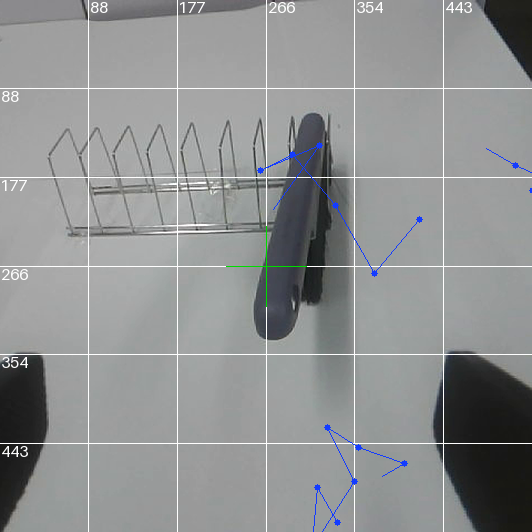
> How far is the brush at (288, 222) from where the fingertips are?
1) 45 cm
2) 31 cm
2)
